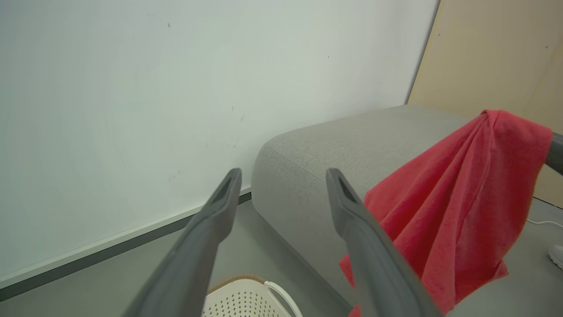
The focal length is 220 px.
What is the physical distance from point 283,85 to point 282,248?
543 mm

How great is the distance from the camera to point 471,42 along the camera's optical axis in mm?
939

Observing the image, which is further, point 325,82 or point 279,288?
point 325,82

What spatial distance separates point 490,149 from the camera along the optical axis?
19.0 centimetres

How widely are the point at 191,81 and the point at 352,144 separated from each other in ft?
1.495

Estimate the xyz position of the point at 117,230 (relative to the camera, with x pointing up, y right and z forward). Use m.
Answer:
(-0.173, -0.457, 0.567)

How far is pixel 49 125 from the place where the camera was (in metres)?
0.396

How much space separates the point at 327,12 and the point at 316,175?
59.6 cm

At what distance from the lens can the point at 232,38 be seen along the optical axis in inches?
21.93

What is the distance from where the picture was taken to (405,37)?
3.539 ft

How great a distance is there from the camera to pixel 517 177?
0.190 meters

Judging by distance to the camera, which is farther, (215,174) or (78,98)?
(215,174)

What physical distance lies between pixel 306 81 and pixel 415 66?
93.6 centimetres

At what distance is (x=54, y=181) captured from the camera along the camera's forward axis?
0.436 metres

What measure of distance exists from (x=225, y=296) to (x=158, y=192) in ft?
1.154

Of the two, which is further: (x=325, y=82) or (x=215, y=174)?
(x=325, y=82)

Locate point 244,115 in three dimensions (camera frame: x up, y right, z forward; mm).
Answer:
(167, -124, 680)

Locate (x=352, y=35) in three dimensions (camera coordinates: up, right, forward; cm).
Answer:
(52.2, 27.3, 82.6)

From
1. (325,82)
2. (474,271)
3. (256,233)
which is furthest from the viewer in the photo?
(325,82)

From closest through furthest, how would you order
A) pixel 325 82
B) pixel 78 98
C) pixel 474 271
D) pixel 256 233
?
pixel 474 271
pixel 78 98
pixel 256 233
pixel 325 82

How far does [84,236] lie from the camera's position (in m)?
0.518

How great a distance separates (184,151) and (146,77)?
20.9 centimetres

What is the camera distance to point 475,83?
96.4 centimetres
